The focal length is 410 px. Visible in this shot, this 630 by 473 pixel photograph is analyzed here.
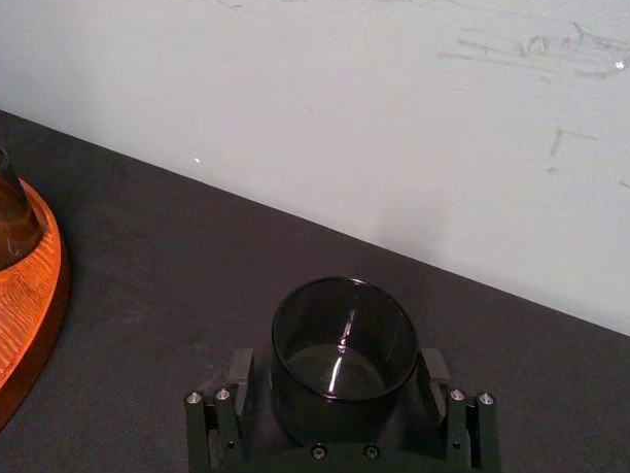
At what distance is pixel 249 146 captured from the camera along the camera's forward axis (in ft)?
1.103

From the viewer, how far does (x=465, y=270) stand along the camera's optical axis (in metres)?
0.324

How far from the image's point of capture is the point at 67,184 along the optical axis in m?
0.355

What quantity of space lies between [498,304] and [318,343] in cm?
15.2

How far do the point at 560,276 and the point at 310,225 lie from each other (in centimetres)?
19.7

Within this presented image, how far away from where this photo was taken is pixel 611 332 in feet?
0.948

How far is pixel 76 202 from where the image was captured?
0.338 metres

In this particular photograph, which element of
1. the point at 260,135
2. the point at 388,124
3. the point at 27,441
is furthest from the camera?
the point at 260,135

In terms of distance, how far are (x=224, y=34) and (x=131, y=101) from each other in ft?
0.404

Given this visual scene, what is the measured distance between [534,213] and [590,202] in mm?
33

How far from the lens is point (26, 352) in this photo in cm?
21.2

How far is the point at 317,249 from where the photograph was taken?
32.3cm

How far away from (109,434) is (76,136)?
1.069ft

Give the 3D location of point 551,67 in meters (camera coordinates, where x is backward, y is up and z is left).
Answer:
(-0.224, 0.095, -0.133)

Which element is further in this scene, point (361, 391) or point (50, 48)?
point (50, 48)

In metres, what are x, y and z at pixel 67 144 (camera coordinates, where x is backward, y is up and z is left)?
(-0.405, 0.091, 0.246)

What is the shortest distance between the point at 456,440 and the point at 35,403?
0.206m

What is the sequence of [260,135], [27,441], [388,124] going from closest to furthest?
1. [27,441]
2. [388,124]
3. [260,135]

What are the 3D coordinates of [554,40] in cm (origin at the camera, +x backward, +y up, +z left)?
(-21.6, 10.6, -13.0)

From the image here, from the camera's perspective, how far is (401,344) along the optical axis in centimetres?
19.4

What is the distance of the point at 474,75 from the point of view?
0.241 metres

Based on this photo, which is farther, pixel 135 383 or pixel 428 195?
pixel 428 195
